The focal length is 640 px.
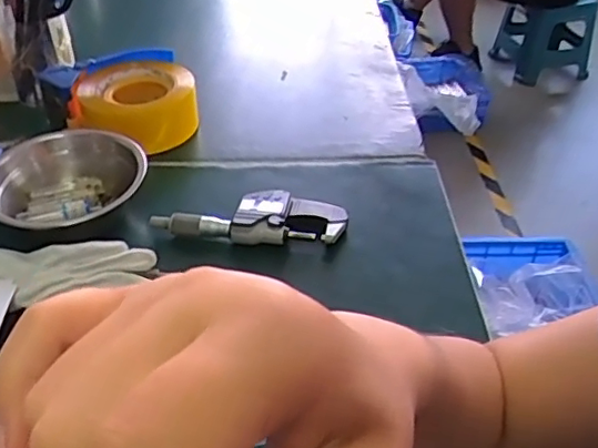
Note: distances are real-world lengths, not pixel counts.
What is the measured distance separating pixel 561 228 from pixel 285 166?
1.332m

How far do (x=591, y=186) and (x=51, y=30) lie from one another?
1553 mm

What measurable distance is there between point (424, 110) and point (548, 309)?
2.836 feet

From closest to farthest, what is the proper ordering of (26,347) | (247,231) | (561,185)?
1. (26,347)
2. (247,231)
3. (561,185)

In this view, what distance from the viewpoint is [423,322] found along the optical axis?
18.39 inches

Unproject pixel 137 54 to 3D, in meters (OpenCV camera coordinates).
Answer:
(-0.167, -0.174, 0.658)

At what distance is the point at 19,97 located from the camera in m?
0.689

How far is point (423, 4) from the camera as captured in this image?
2.243 metres

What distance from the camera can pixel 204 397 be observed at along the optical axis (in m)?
0.117

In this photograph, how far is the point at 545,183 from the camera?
1746 millimetres

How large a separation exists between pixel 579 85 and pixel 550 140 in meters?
0.260

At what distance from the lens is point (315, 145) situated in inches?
24.64

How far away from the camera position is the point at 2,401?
14.7cm

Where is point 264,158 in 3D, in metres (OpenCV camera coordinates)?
(-0.034, -0.064, 0.622)

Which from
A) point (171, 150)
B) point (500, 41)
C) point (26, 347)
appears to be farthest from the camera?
point (500, 41)

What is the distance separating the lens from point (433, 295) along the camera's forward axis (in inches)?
18.71

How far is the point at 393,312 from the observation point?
474 millimetres

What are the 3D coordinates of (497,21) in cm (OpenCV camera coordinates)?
(61.1, -62.3, 196.0)

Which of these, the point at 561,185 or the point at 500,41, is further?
the point at 500,41

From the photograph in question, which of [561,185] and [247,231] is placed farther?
[561,185]

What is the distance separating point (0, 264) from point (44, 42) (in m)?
0.269

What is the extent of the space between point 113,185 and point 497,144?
135.9 centimetres
